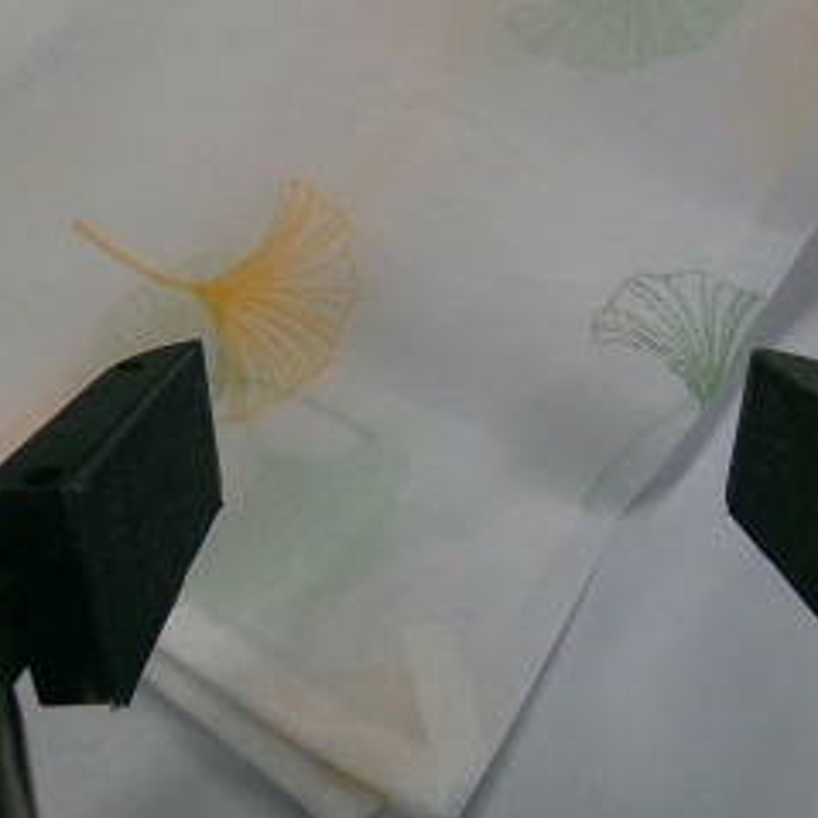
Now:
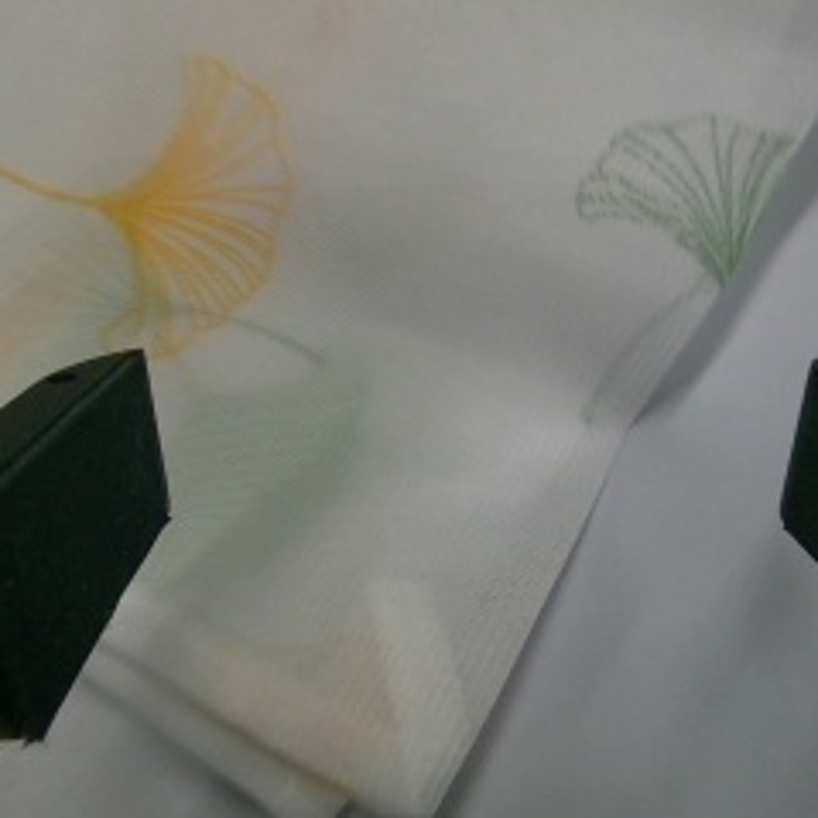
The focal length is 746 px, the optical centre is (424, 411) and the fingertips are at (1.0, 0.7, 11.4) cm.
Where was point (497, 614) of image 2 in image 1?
[510, 661]
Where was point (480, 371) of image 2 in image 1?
[500, 456]
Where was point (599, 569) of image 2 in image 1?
[593, 632]
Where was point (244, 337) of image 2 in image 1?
[306, 411]
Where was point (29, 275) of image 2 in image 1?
[128, 341]
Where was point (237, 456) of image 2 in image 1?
[294, 509]
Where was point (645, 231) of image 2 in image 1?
[644, 356]
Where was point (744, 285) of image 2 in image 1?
[720, 408]
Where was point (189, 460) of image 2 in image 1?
[254, 511]
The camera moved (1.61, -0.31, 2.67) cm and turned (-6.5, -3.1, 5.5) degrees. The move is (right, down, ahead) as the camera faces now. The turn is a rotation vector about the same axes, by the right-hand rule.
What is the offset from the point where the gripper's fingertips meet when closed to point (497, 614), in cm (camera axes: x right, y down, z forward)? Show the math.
In image 1: (510, 661)
Lens distortion: small
Without the rotation = (510, 661) rotated by (6.5, 3.1, -5.5) degrees = (567, 561)
Shift in x = 567 - 497 = 70 px
Pixels from centre = 567 - 424 = 143 px
Depth = (focal length * move right - pixels from centre * move ahead) / shift = (746 * 1.61 - 143 * 2.67) / 70 = (1201.06 - 381.81) / 70 = 819.25 / 70 = 11.7 cm
Right of the camera = (x - centre x) * depth / focal length = (497 - 424) * 11.7 / 746 = 1.1 cm
Down from the camera = (y - centre y) * depth / focal length = (614 - 411) * 11.7 / 746 = 3.2 cm
Offset = (right, down, depth) - fingertips = (1.1, 3.2, 11.7) - (1.0, 0.7, 11.4) = (0.1, 2.5, 0.3) cm
Between the fingers? no
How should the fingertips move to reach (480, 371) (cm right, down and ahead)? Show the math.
In image 1: (500, 456)
Lens distortion: small
Without the rotation = (500, 456) rotated by (6.5, 3.1, -5.5) degrees = (541, 362)
Shift in x = 541 - 480 = 61 px
Pixels from centre = 541 - 424 = 117 px
Depth = (focal length * move right - pixels from centre * move ahead) / shift = (746 * 1.61 - 117 * 2.67) / 61 = (1201.06 - 312.39) / 61 = 888.67 / 61 = 14.6 cm
Right of the camera = (x - centre x) * depth / focal length = (480 - 424) * 14.6 / 746 = 1.1 cm
Down from the camera = (y - centre y) * depth / focal length = (371 - 411) * 14.6 / 746 = -0.8 cm
Offset = (right, down, depth) - fingertips = (1.1, -0.8, 14.6) - (1.0, 0.7, 11.4) = (0.1, -1.5, 3.2) cm
Between the fingers? no
